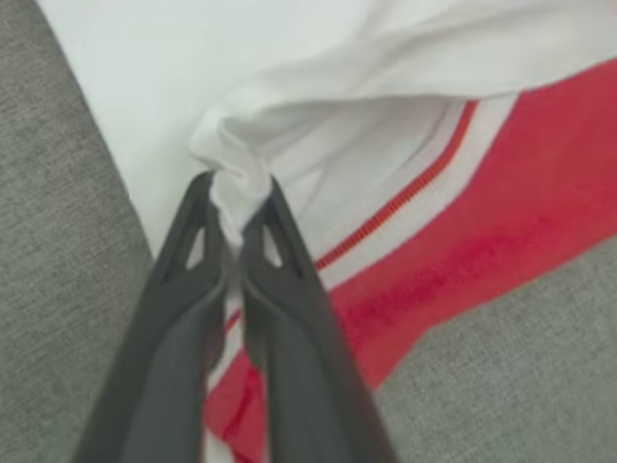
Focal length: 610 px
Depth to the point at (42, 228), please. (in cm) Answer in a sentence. The point at (42, 228) appears at a camera distance of 14.7 cm.
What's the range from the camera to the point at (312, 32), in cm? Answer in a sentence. Looking through the camera, the point at (312, 32) is about 15.0 cm away.
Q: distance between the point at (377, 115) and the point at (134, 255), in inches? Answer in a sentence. The real-world distance between the point at (377, 115) and the point at (134, 255) is approximately 2.8 in.
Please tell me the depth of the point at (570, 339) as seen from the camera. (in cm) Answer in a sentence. From the viewpoint of this photo, the point at (570, 339) is 19.1 cm away.
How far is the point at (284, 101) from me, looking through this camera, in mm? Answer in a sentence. Measured from the camera, the point at (284, 101) is 137 mm away.
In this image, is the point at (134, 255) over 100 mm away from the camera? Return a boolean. true
